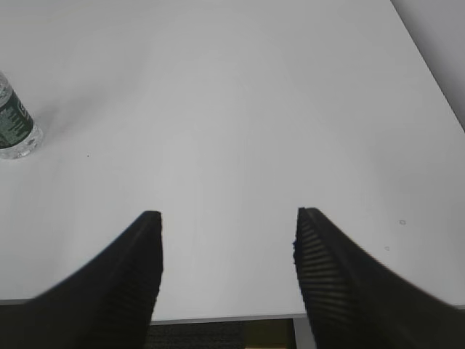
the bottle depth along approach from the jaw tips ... 291 millimetres
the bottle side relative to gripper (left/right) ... left
